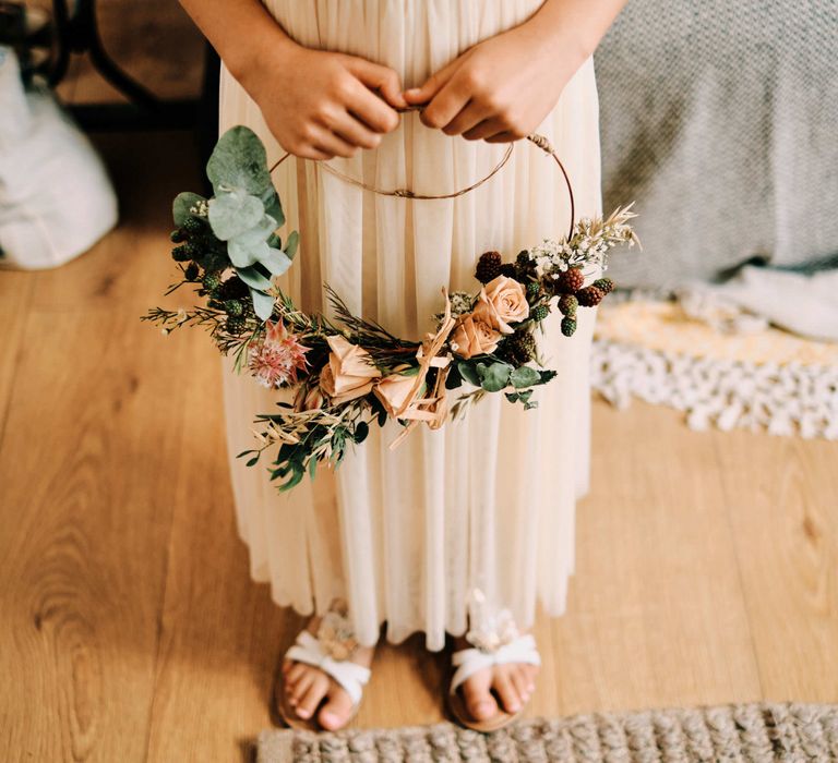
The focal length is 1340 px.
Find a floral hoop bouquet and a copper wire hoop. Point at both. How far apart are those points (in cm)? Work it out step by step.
Floral hoop bouquet: pixel (354, 344), depth ≈ 94.4 cm
Copper wire hoop: pixel (463, 191), depth ≈ 89.9 cm
Difference across the image ≈ 12.7 cm
Depth difference = 94.4 - 89.9 = 4.5 cm
Distance = sqrt(difference across the image^2 + depth difference^2) = sqrt(12.7^2 + 4.5^2) = 13.5 cm
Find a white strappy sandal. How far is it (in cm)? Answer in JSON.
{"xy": [488, 656], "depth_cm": 123.3}
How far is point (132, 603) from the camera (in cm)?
131.0
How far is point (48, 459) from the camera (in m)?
1.42
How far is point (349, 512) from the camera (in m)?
1.09
